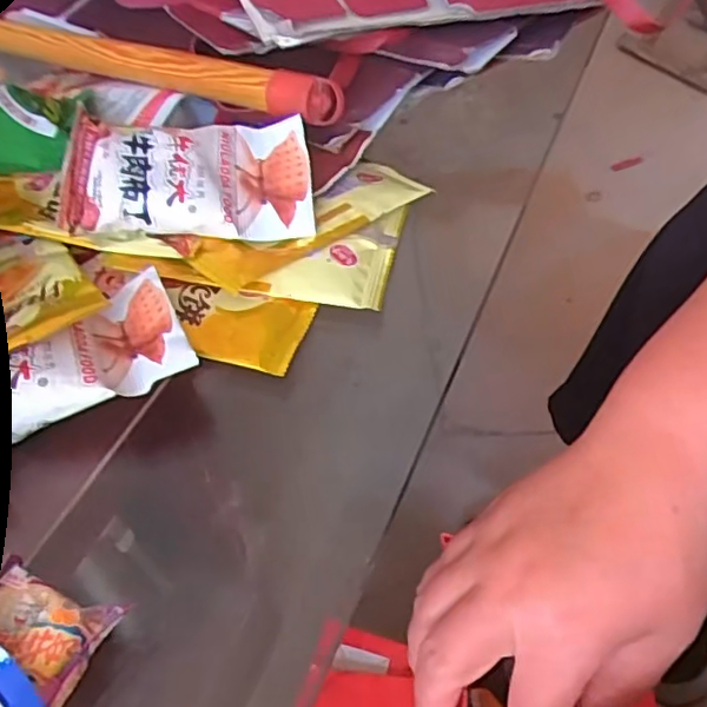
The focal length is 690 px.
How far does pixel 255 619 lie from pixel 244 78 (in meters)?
0.46

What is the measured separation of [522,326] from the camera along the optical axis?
3.212ft

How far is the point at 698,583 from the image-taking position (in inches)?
10.38

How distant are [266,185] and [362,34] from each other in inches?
4.85

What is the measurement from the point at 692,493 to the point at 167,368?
0.730ft

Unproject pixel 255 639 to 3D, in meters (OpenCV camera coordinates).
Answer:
(-0.090, 0.261, 0.631)

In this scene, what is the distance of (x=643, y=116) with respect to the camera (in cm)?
132.2

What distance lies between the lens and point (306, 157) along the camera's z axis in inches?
15.58

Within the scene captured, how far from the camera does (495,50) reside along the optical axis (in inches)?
17.81

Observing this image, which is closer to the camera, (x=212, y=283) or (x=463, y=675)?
(x=463, y=675)

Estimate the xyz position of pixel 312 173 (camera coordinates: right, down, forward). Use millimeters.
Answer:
(-24, -104, 401)

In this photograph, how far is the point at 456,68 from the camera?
433mm

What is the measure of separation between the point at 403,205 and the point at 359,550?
48.5 cm

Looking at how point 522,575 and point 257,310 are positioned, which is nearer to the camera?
point 522,575

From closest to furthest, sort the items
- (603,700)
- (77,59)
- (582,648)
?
(582,648)
(603,700)
(77,59)

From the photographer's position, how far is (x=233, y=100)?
0.43 metres

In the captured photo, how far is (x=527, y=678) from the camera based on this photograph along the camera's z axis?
0.883 ft

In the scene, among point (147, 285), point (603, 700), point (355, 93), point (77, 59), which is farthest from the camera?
point (77, 59)

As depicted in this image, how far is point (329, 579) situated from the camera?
0.77 meters

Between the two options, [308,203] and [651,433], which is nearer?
[651,433]

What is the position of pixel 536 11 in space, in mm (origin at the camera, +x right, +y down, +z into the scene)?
(123, -229, 462)

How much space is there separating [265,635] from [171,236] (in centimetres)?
42.6

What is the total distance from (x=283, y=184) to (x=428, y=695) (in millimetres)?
270
